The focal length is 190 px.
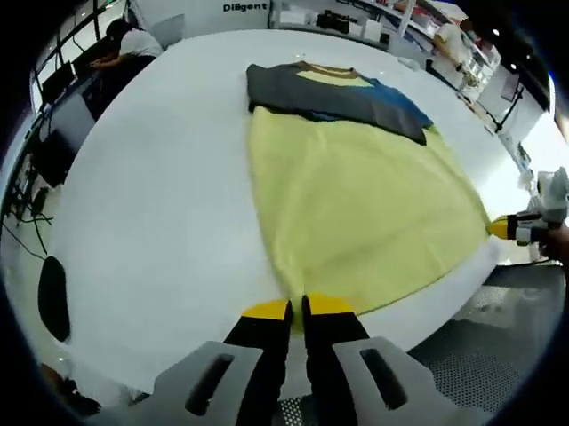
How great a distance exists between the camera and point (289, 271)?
0.129m

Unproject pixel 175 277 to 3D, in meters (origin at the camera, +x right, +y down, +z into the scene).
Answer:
(-0.084, 0.048, 0.116)

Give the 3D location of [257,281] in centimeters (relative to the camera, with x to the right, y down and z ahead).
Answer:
(-2.2, 4.8, 12.4)

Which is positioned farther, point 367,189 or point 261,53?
point 261,53

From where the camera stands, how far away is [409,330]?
0.113 meters

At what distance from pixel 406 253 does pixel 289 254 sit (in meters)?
0.107

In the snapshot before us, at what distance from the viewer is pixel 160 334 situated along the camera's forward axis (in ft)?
0.307

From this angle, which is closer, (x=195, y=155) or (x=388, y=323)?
(x=388, y=323)

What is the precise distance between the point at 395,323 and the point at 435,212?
5.29 inches

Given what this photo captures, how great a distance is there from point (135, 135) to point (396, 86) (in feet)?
1.899

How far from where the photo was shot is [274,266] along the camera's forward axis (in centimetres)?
13.0

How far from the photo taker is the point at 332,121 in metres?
0.211

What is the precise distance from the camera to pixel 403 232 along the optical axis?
15.3 cm

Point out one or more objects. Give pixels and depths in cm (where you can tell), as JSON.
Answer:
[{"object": "yellow garment", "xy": [356, 195], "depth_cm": 16.4}, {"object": "white table", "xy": [160, 177], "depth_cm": 15.2}, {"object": "person", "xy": [133, 40]}]

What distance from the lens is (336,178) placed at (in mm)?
170

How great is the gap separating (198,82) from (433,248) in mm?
418

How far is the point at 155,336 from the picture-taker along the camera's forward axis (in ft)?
0.300

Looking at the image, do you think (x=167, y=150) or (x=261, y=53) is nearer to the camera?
(x=167, y=150)
